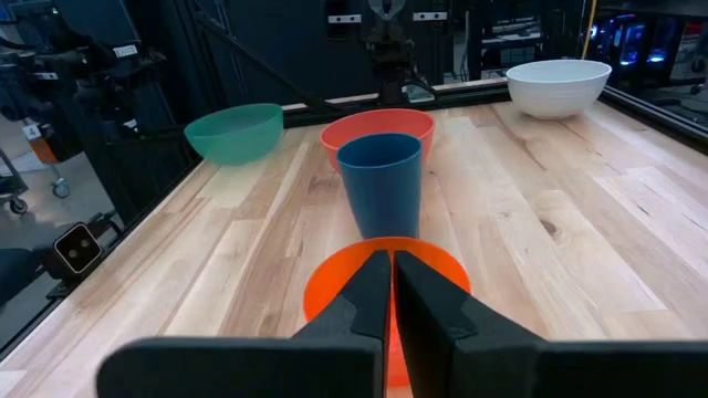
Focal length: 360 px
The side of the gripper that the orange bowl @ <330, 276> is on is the left.
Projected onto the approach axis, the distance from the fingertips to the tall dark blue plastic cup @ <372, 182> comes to 19 centimetres.
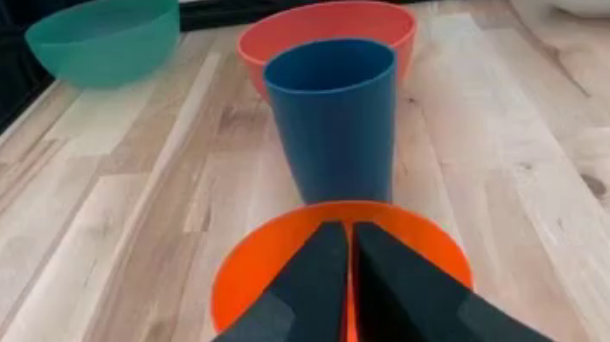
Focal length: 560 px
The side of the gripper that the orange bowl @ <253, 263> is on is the left.
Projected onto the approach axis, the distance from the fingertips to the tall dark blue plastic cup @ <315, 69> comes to 25 centimetres.
